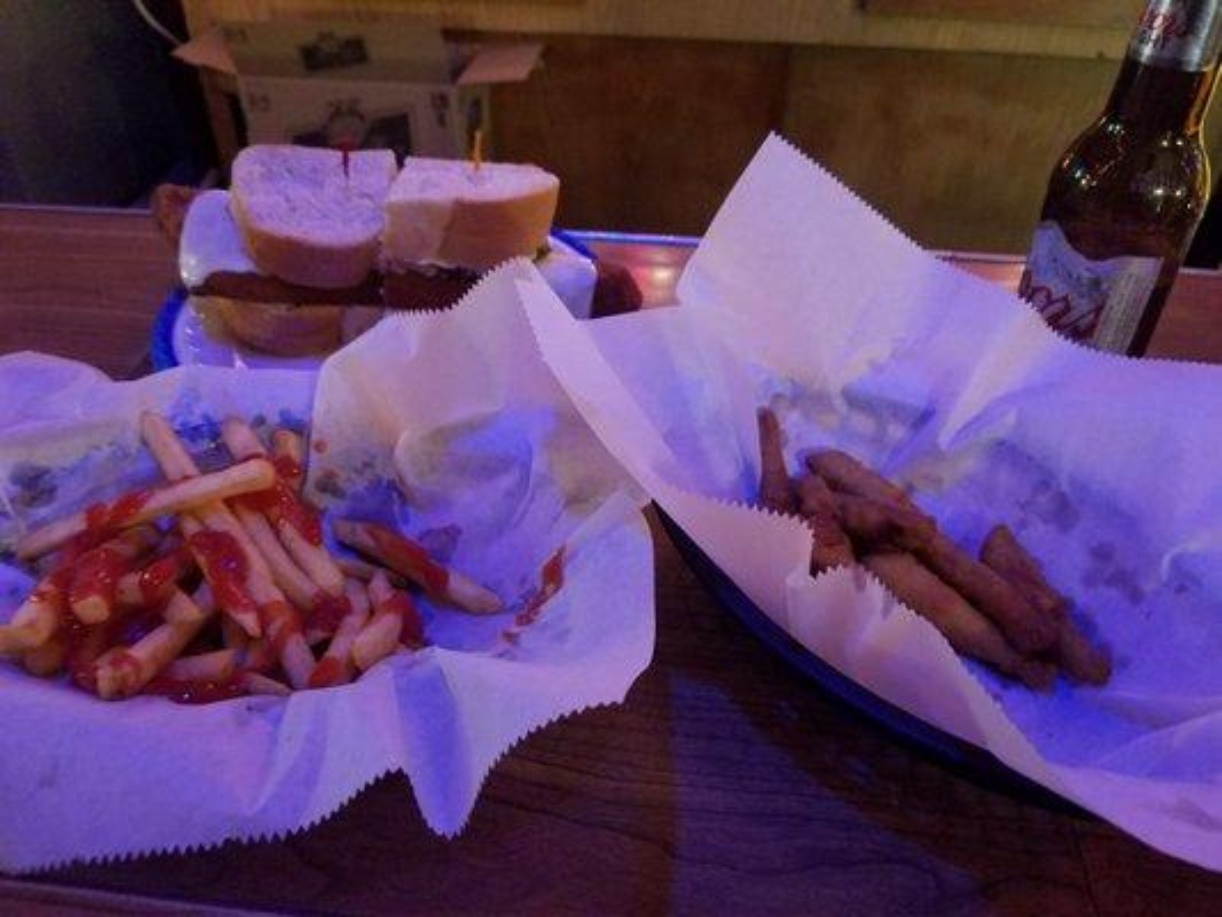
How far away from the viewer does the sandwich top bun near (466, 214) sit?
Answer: Close to 0.70 m.
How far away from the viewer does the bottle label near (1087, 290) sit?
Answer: Close to 0.63 m.
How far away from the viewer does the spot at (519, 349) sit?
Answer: Close to 0.57 m.
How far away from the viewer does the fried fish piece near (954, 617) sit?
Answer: Close to 0.51 m.
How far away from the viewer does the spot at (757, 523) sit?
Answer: Close to 0.47 m.
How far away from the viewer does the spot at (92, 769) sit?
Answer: Close to 0.44 m.
